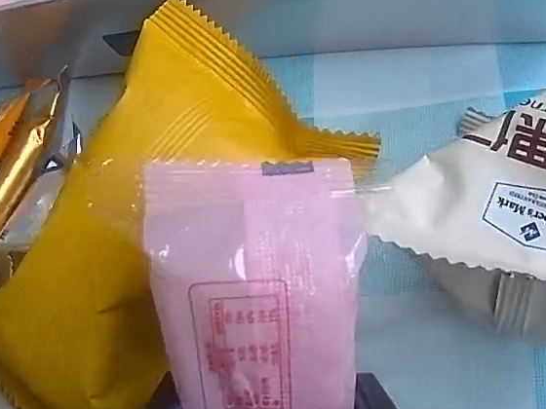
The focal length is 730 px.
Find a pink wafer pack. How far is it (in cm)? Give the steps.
Pixel: (255, 252)
Endpoints: (173, 375), (354, 372)
Size in pixels = sqrt((354 - 173)^2 + (375 - 372)^2) = 181 px
Actual size: about 3.0 cm
Depth = focal length * actual size / size in pixels = 730 * 3.0 / 181 = 12.1 cm
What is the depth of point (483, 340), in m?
0.178
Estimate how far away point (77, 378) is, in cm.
16.4
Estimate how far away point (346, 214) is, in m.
0.116
